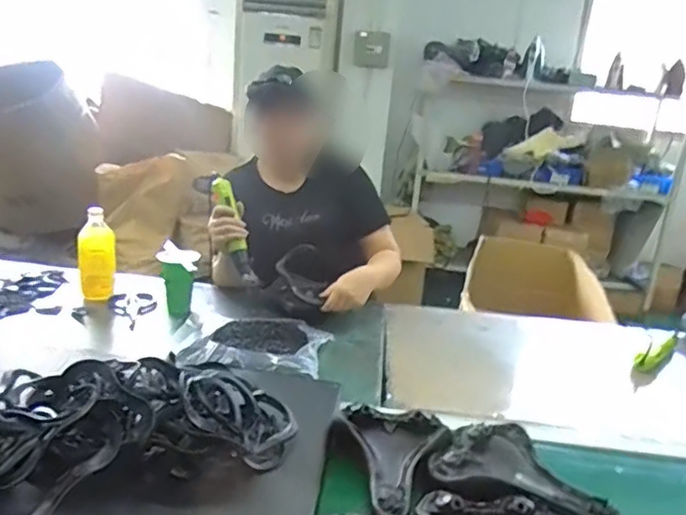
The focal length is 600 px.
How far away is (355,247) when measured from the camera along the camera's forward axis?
151.7 cm

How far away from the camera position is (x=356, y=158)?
1.542m

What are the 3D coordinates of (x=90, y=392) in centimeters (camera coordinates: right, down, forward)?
(-33.7, 18.0, 80.6)

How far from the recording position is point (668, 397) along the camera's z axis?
1369 mm

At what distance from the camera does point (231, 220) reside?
1.337m

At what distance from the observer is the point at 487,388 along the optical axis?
1402 millimetres

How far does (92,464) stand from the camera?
72.2 cm

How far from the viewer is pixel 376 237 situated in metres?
1.531

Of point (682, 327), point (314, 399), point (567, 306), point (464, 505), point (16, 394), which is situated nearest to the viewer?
point (464, 505)

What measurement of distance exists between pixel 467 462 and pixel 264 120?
944 mm

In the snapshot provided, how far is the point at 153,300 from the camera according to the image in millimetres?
1412

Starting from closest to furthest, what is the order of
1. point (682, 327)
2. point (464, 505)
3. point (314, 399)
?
point (464, 505) → point (314, 399) → point (682, 327)

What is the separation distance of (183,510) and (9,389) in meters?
0.316

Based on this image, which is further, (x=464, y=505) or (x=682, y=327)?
(x=682, y=327)

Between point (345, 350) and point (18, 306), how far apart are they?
71.8 centimetres

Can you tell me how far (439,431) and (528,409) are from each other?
1.679 ft

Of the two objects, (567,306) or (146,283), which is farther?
(567,306)

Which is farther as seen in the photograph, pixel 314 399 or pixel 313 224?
pixel 313 224

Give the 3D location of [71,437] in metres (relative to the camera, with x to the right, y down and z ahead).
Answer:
(-0.338, 0.224, 0.752)

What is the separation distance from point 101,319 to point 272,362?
46.0 cm

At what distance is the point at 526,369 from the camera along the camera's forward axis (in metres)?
1.397

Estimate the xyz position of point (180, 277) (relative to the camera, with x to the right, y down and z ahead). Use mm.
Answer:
(-355, 43, 1319)

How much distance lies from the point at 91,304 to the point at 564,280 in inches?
65.80
